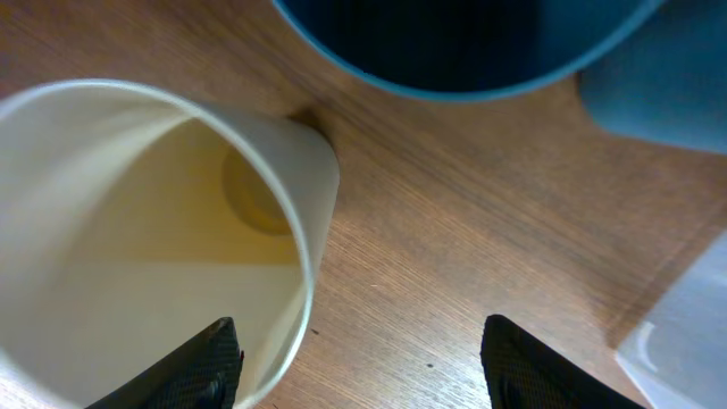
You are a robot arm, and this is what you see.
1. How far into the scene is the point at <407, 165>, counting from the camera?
246 mm.
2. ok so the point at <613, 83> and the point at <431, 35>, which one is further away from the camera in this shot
The point at <431, 35>.
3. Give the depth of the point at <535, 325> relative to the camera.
268 mm.
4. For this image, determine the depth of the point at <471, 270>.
261 mm.
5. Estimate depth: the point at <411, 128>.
241 mm.
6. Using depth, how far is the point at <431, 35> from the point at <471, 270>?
159 mm.
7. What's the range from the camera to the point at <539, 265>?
257 mm.
